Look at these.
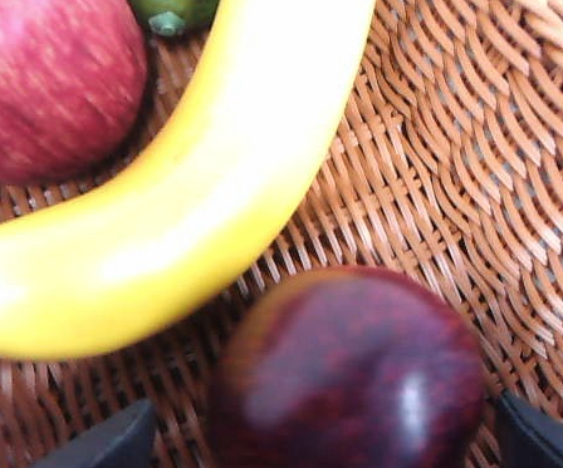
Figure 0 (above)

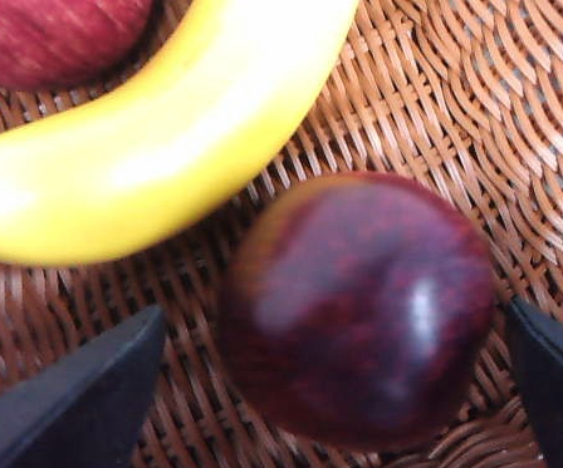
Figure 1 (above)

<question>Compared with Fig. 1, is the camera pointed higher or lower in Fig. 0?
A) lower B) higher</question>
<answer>B)</answer>
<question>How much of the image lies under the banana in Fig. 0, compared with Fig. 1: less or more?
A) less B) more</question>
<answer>A)</answer>
